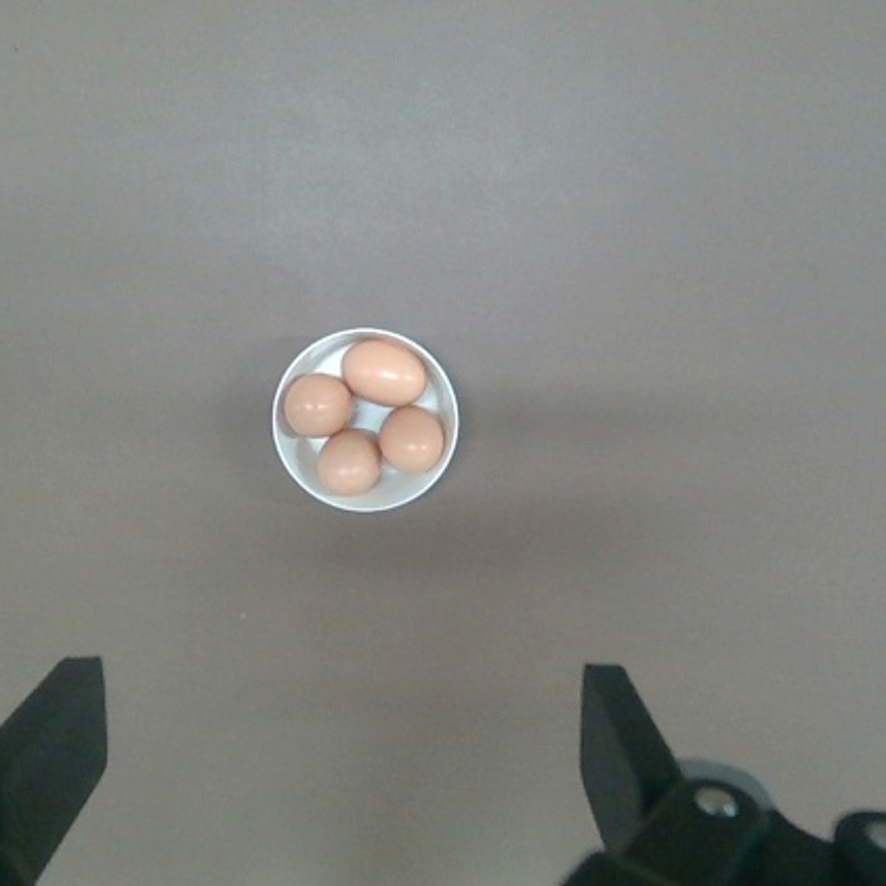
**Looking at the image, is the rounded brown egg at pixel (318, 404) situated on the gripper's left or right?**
left

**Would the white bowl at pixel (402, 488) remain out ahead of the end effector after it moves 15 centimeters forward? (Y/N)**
Y

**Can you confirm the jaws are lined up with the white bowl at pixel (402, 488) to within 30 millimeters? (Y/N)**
N

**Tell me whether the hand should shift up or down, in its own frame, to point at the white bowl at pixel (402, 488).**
down

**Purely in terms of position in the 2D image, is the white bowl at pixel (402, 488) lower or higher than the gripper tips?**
higher

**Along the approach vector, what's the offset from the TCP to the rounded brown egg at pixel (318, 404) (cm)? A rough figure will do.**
36 centimeters

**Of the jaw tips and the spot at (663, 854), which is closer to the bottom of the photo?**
the spot at (663, 854)

